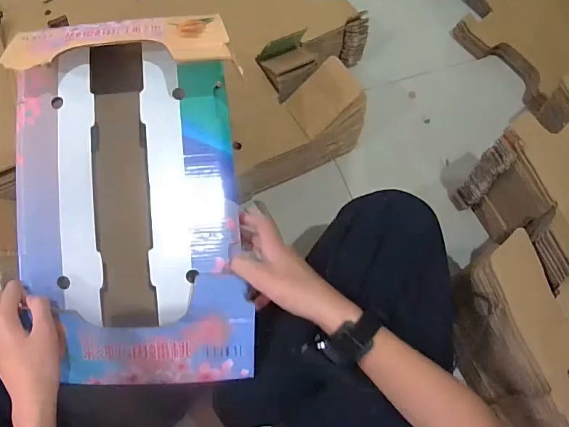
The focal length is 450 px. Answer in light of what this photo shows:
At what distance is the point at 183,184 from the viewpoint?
0.464 meters

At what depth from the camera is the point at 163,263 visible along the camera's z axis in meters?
0.446

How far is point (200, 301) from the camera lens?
43.3 centimetres

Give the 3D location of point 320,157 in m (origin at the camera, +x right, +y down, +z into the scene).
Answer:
(0.057, -0.087, 0.698)

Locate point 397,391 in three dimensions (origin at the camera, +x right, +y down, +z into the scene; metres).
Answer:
(0.110, 0.164, 0.381)

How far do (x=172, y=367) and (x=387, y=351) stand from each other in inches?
8.55

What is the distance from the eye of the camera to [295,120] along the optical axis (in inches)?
25.11

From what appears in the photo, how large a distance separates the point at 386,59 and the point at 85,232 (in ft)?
2.125

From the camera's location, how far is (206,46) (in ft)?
1.380

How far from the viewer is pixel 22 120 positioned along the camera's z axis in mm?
424

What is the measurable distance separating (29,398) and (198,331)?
180 millimetres

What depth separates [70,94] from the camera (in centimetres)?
43.6

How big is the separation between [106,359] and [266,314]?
0.173 metres

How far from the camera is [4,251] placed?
1.660 feet

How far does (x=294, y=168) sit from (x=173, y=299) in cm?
31.0

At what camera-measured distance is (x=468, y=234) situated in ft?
2.359

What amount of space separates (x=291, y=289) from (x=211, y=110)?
215mm

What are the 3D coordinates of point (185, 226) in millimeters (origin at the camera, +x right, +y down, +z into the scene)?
(-102, 15, 457)
